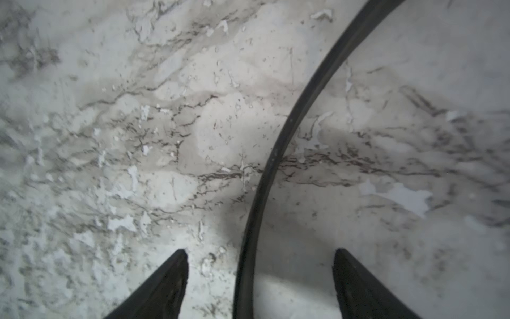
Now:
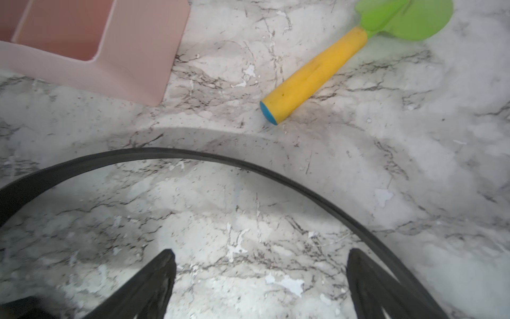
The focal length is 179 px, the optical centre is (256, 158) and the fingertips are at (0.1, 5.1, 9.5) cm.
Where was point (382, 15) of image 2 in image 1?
out of view
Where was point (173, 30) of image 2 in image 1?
out of view
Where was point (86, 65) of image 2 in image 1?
out of view
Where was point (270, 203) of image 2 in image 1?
[371, 69]
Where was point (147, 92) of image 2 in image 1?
out of view
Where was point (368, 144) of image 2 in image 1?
out of view
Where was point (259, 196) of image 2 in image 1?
[351, 59]
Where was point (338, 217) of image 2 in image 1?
out of view
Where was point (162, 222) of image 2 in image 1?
[200, 110]
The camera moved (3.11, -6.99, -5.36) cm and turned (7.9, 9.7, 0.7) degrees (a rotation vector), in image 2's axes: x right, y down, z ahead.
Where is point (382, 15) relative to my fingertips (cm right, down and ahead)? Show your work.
Match in image 1: out of view, so can't triangulate
Estimated depth ≈ 15.2 cm
Right of the camera ≈ 10.8 cm
Down from the camera ≈ -11.4 cm
Offset = (right, down, depth) - fingertips = (10.8, -11.4, 15.2) - (0.1, 5.1, 9.5) = (10.7, -16.5, 5.7) cm
If I closed now, would that point be between the fingertips? no
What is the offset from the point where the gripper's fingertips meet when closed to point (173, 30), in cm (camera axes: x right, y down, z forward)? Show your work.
Match in image 1: out of view, so can't triangulate
Estimated depth ≈ 17.7 cm
Right of the camera ≈ -8.3 cm
Down from the camera ≈ -11.8 cm
Offset = (right, down, depth) - fingertips = (-8.3, -11.8, 17.7) - (0.1, 5.1, 9.5) = (-8.4, -16.9, 8.2) cm
If I closed now, would that point be between the fingertips? no
